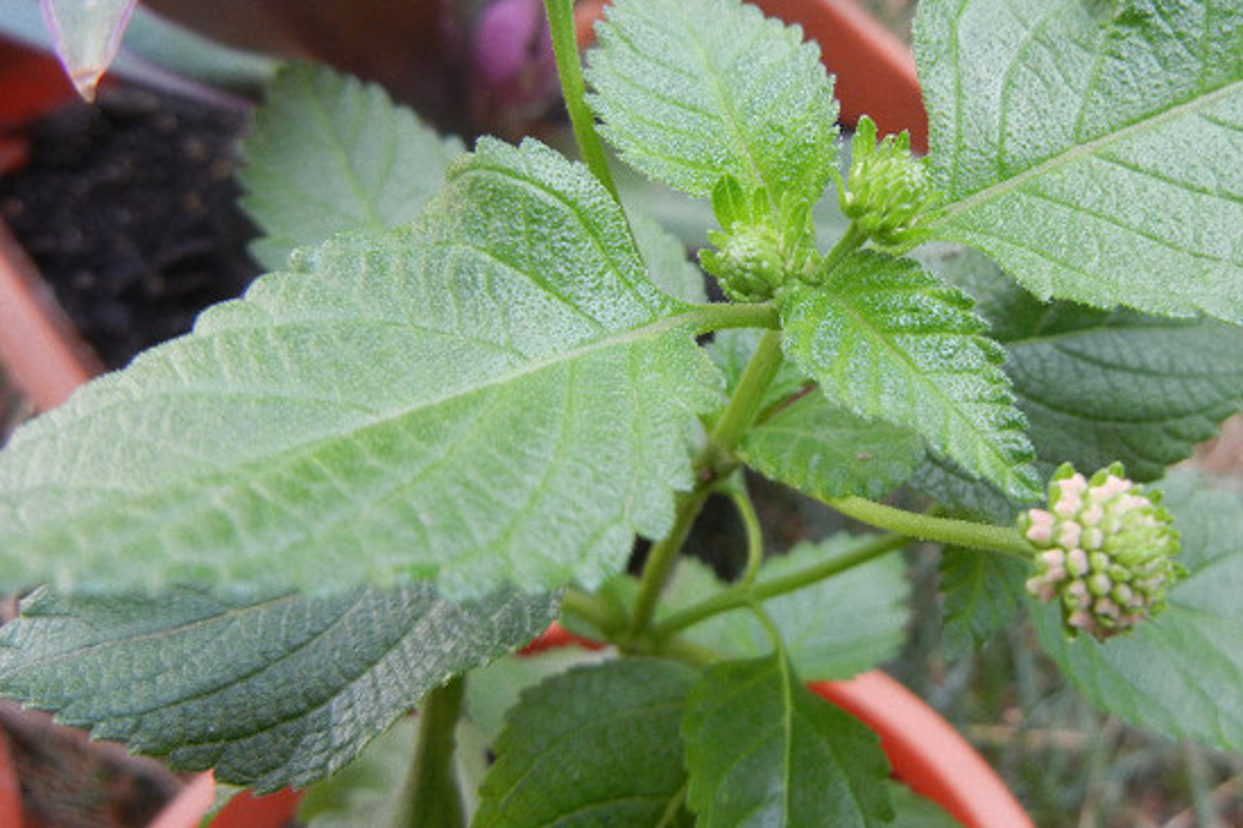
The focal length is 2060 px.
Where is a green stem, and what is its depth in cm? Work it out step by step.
Position in the image: (707, 476)
Endpoints: (628, 636), (779, 331)
Apparent size = sqrt((779 - 628)**2 + (636 - 331)**2) = 340 px
True size ~ 3.4 cm
Depth = focal length * true size / apparent size = 2060 * 3.4 / 340 = 20.6 cm
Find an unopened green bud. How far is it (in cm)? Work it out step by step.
Position in the image: (1101, 550)
Endpoints: (1067, 464), (1130, 627)
Apparent size = sqrt((1130 - 1067)**2 + (627 - 464)**2) = 175 px
True size ~ 1.5 cm
Depth = focal length * true size / apparent size = 2060 * 1.5 / 175 = 17.7 cm
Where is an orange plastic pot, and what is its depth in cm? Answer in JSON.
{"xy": [870, 700], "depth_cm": 26.8}
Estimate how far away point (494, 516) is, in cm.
16.9
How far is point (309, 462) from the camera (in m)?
0.167
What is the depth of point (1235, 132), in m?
0.197
